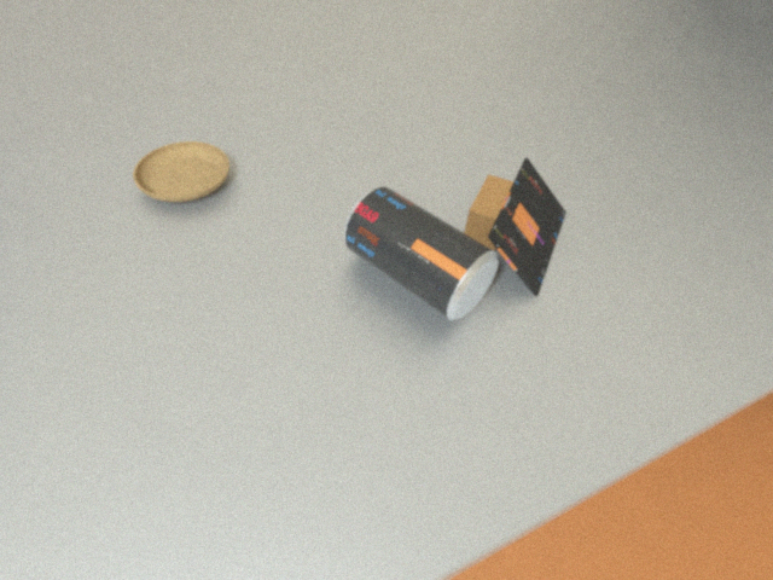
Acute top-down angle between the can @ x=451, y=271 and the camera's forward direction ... 51 degrees
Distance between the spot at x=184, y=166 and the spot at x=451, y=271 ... 334 millimeters
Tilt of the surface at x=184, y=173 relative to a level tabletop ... 0 degrees
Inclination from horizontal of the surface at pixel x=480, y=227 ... 90 degrees
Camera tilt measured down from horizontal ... 50 degrees
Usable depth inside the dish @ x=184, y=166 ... 12 millimeters
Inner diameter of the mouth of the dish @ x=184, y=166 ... 91 millimeters
